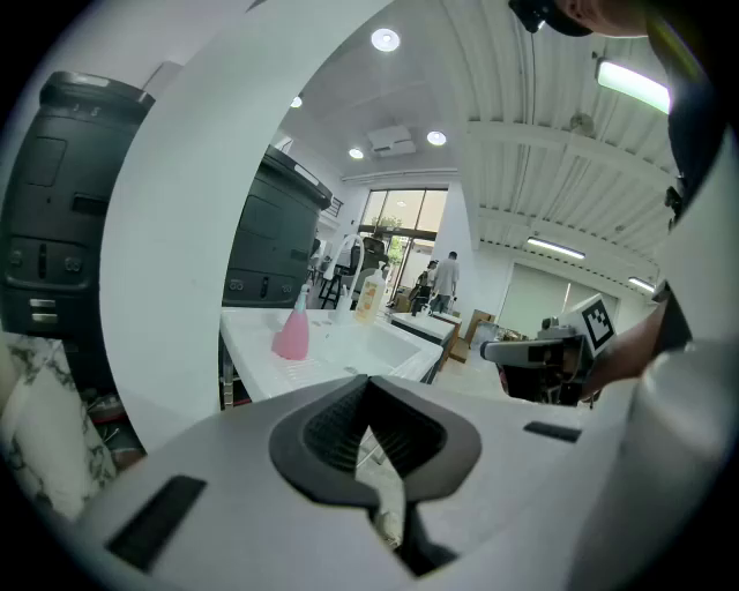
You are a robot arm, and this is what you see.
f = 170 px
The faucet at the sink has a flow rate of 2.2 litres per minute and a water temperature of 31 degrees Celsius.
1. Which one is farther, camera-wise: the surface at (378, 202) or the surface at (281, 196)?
the surface at (378, 202)
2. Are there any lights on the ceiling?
Yes, several.
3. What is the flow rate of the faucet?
2.2 litres per minute
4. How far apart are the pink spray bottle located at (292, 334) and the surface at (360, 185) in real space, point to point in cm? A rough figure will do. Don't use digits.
seven hundred fifty-six centimetres
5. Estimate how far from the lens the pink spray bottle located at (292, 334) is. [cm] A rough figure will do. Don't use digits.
forty-four centimetres
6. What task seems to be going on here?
Handling items at a sink with grippers
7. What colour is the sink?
White
